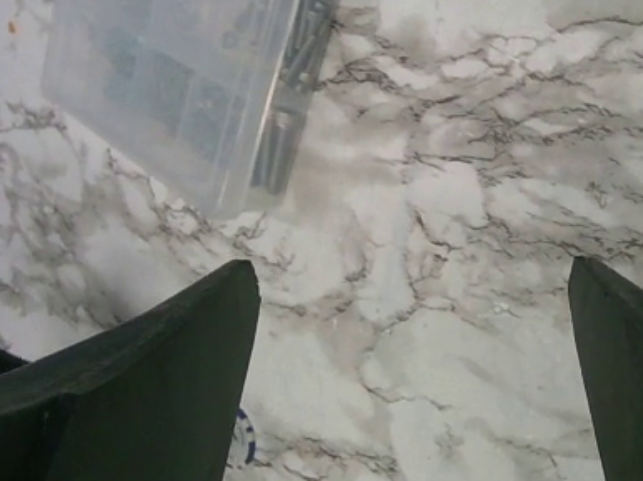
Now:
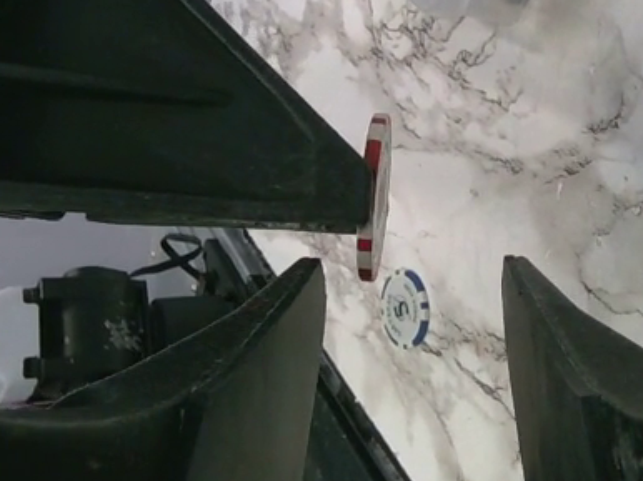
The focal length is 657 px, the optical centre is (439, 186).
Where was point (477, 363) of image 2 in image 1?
[301, 463]
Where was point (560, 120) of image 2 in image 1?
[325, 274]
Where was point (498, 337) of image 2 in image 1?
[313, 438]
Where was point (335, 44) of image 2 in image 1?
[122, 222]
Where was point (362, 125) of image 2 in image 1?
[162, 290]
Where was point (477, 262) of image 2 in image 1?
[286, 386]
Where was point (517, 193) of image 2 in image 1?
[305, 330]
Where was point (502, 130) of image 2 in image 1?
[284, 285]
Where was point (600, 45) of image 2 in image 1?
[342, 222]
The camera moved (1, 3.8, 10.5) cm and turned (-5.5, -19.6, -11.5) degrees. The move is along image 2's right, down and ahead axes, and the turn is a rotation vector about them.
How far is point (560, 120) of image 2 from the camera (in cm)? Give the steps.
Match in image 1: (325, 274)
Lens distortion: small
With the camera's turn undone = (325, 274) rotated by (5.5, 19.6, 11.5) degrees = (542, 208)
Shift in y = 208 - 120 = 88 px
Pixels from centre = 208 - 186 = 22 px
Depth = (focal length * move down - pixels from centre * move ahead) / shift = (657 * 3.8 - 22 * 10.5) / 88 = (2496.6 - 231) / 88 = 2265.6 / 88 = 25.7 cm
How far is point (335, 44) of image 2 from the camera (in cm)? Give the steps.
Match in image 1: (122, 222)
Lens distortion: small
With the camera's turn undone = (122, 222) rotated by (5.5, 19.6, 11.5) degrees = (372, 122)
Shift in y = 122 - 44 = 78 px
Pixels from centre = 122 - 186 = -64 px
Depth = (focal length * move down - pixels from centre * move ahead) / shift = (657 * 3.8 - (-64) * 10.5) / 78 = (2496.6 - (-672)) / 78 = 3168.6 / 78 = 40.6 cm
